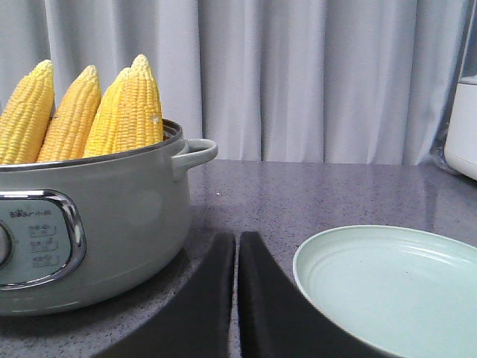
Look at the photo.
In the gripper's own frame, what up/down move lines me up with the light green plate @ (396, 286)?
0.153 m down
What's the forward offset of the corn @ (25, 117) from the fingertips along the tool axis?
0.289 m
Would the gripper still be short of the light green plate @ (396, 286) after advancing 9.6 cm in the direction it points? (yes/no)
Yes
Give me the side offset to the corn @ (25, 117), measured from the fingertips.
0.223 m left
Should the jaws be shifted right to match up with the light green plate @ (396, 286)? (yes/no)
Yes
